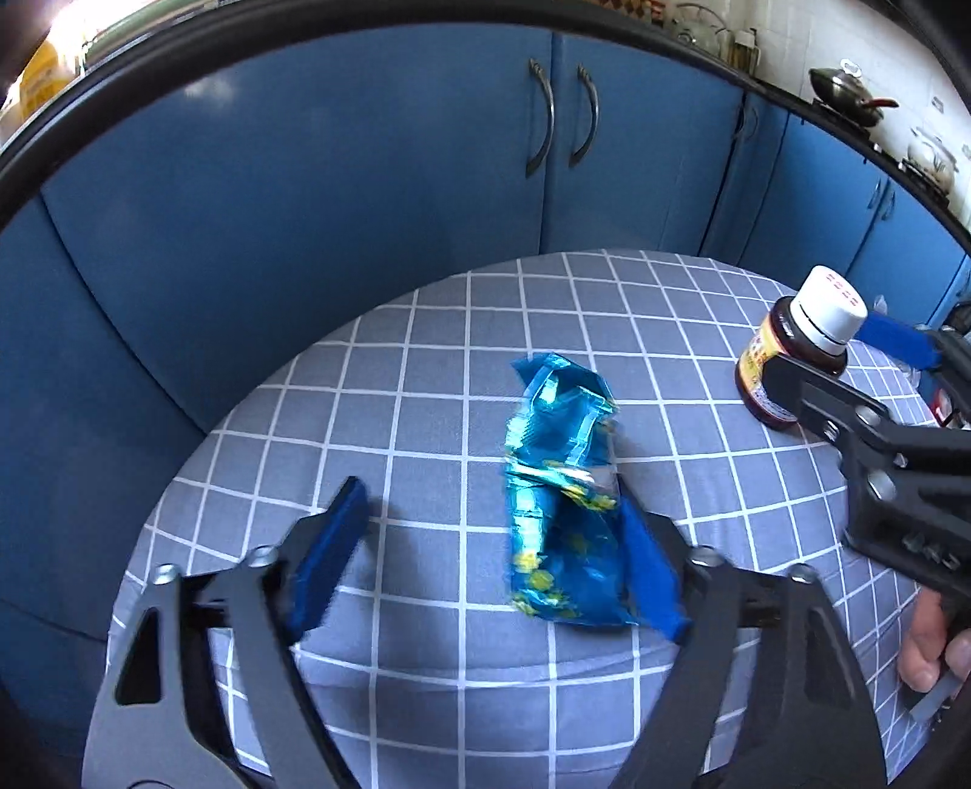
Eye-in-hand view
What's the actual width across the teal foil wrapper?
A gripper closing on the teal foil wrapper needs an opening of about 3.0 centimetres.

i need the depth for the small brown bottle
The small brown bottle sits 10.6 centimetres from the camera.

